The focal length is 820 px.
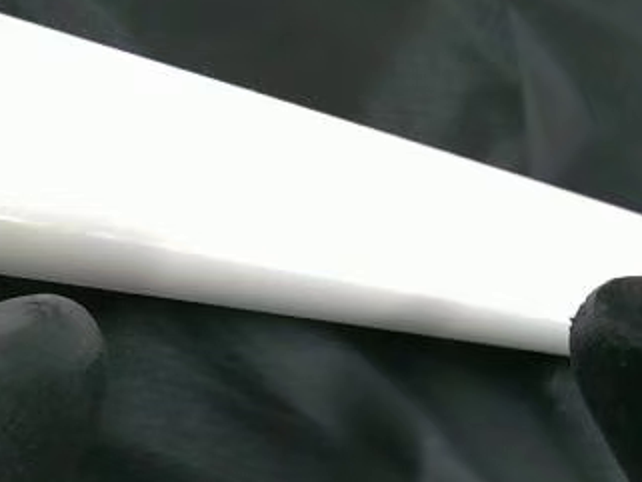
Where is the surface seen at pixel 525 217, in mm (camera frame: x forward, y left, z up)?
(151, -37, 4)

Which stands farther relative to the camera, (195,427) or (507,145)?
(507,145)

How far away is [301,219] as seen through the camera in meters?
0.128

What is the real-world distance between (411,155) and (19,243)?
70 mm

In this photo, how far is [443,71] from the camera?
200 millimetres

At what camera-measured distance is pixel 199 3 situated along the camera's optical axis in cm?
17.0

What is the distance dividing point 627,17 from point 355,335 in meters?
0.185

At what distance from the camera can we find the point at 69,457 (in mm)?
86

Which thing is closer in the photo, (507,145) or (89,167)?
(89,167)

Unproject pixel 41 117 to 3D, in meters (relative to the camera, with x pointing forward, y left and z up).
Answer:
(0.111, 0.039, 0.017)

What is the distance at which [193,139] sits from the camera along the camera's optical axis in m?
0.123

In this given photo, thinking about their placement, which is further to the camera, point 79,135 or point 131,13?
point 131,13

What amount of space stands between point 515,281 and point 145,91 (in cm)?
7.1

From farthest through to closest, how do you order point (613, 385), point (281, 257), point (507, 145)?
point (507, 145), point (281, 257), point (613, 385)

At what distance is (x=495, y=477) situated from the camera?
15.0cm

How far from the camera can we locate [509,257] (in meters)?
0.145

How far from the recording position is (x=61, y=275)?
116 millimetres

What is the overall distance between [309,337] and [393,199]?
2.8 centimetres

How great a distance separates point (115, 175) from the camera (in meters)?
0.114

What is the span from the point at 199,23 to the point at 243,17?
0.038 feet

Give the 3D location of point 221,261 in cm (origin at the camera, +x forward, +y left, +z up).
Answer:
(12.2, 1.5, -0.3)

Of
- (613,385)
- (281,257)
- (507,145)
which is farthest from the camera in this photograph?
(507,145)

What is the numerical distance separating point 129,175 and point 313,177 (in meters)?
0.031
